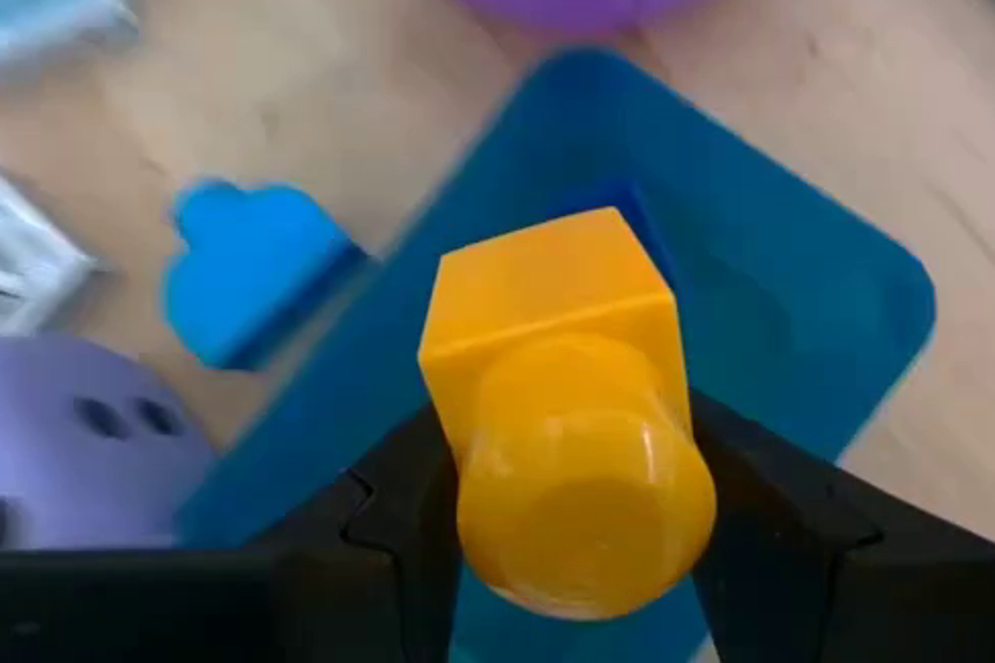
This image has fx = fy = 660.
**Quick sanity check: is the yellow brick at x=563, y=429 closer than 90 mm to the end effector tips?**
Yes

